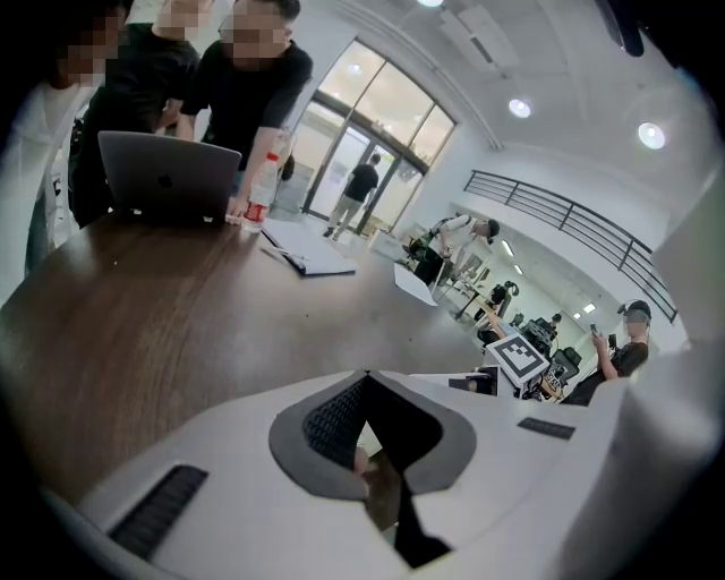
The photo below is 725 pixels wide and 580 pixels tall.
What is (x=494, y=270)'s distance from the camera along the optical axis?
4.738 m

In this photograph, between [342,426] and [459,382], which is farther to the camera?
[459,382]

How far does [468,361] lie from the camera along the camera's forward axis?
0.448 metres

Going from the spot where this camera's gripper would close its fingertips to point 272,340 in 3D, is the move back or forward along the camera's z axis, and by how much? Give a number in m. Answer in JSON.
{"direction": "forward", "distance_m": 0.124}

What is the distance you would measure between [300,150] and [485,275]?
6.190 meters

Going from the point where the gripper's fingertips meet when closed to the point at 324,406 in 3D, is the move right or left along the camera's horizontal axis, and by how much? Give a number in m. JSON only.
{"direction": "left", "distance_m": 0.026}

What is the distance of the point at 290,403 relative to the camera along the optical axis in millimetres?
67

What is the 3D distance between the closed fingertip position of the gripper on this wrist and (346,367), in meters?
0.173

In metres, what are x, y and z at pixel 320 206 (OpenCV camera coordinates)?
(-1.069, -1.980, 3.964)

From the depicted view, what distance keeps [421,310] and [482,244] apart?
5929 millimetres

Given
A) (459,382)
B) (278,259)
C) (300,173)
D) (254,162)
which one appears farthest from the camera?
(300,173)

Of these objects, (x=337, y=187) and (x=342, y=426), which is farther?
(x=337, y=187)

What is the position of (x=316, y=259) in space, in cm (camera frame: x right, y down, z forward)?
(-13.1, -7.6, 47.2)

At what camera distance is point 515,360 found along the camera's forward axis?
0.154 m

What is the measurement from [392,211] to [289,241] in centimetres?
470.4

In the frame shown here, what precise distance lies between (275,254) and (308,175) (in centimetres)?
386.7

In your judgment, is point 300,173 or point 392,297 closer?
point 392,297

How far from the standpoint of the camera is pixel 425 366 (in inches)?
13.76

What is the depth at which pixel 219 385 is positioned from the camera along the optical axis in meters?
0.146

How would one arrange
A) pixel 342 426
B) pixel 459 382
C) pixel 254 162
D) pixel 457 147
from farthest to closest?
pixel 457 147 > pixel 254 162 > pixel 459 382 > pixel 342 426

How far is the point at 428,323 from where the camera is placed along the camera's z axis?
1.753ft

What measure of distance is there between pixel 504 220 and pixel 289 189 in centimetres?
517.9

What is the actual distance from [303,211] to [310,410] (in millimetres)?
4438

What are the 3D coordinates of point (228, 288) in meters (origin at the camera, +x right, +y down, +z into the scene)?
(-0.239, 0.003, 0.259)

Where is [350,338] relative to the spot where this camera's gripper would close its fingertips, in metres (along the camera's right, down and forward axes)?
(-0.032, 0.045, 0.210)

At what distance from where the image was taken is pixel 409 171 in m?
4.084

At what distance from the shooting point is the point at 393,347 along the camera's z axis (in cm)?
35.7
